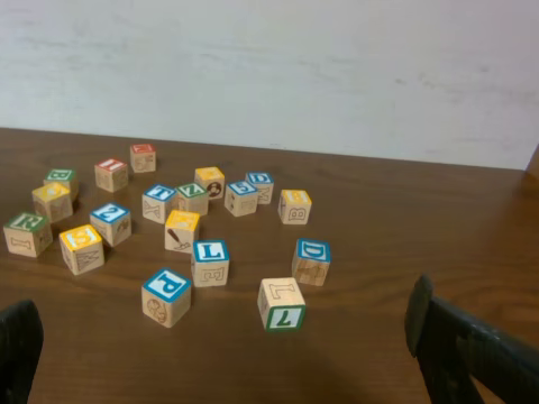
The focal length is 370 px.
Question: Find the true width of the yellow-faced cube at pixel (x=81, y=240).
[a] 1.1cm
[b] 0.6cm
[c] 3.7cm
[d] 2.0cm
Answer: [c]

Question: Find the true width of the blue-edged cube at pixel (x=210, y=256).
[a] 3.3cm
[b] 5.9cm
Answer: [a]

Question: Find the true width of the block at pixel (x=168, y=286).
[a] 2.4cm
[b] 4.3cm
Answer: [b]

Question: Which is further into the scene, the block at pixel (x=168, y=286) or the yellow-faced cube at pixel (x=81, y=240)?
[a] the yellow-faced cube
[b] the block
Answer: [a]

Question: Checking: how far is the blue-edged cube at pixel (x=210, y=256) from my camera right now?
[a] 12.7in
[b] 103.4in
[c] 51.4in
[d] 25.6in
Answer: [a]

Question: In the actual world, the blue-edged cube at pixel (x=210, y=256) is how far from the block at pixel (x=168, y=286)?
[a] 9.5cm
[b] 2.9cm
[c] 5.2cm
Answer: [c]

